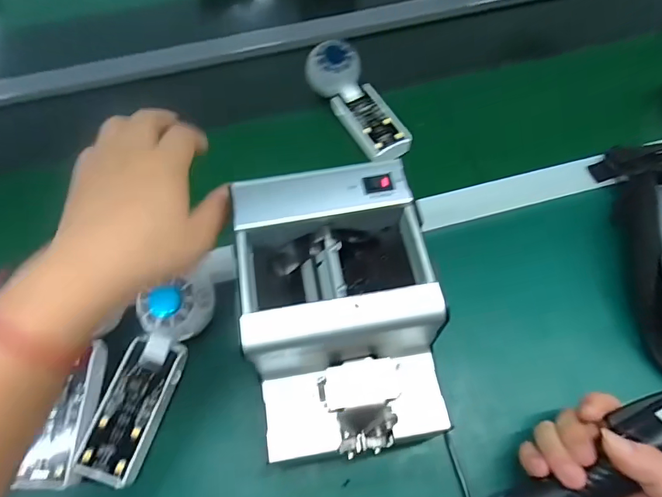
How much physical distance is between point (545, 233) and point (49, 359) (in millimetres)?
442

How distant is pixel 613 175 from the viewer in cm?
45.9

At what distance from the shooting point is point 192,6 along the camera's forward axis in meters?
0.93

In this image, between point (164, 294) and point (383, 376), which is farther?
point (164, 294)

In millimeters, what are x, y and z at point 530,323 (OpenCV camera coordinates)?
(190, 71, 411)

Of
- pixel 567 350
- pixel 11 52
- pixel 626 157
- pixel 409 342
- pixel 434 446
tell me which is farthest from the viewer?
pixel 11 52

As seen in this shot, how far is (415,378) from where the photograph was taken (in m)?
0.30

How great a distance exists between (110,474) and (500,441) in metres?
0.30

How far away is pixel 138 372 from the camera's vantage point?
363 mm

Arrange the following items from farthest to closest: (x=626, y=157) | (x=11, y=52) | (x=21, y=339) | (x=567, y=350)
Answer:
1. (x=11, y=52)
2. (x=626, y=157)
3. (x=567, y=350)
4. (x=21, y=339)

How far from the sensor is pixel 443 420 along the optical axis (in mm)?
290

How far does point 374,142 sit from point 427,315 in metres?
0.28

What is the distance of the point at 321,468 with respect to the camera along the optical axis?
35.3cm

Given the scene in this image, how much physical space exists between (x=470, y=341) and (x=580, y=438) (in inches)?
4.94

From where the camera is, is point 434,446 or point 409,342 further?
point 434,446

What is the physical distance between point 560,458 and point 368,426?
13.5cm

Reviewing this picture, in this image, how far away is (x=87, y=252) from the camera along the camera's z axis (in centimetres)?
24.1

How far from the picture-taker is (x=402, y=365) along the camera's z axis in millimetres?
309

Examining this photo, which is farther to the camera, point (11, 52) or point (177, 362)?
point (11, 52)

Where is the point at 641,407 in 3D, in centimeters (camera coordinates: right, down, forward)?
(21.3, 10.9, 29.7)

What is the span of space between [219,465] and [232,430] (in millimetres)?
29

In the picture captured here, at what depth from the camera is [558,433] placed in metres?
0.31

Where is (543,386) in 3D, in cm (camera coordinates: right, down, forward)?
(18.3, 11.9, 37.2)
